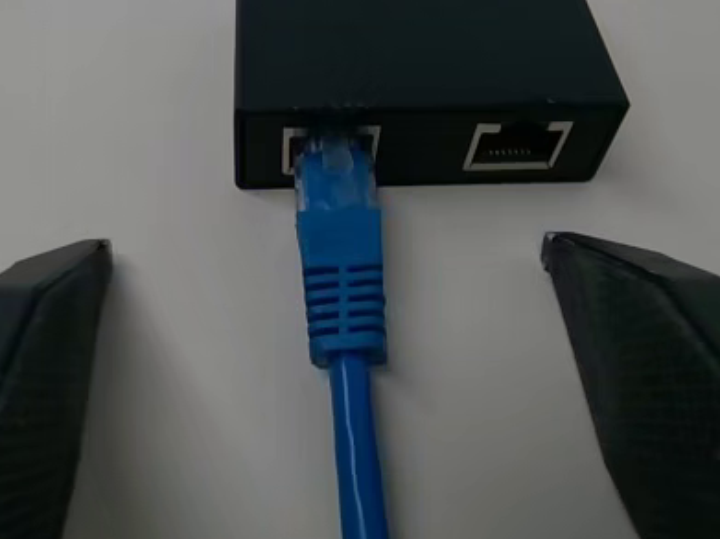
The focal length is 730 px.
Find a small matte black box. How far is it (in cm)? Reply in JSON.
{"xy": [442, 39], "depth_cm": 10.4}
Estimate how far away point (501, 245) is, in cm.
10.5
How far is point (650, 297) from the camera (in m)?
0.07
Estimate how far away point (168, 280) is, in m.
0.10
